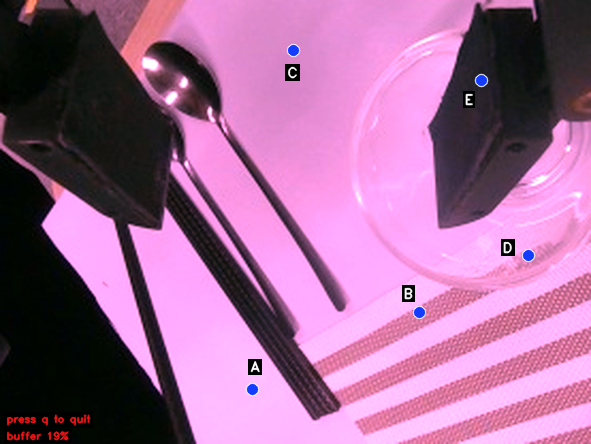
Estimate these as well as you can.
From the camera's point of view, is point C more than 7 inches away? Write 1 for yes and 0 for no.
1

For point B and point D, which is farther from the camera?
Point B

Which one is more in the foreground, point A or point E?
Point E

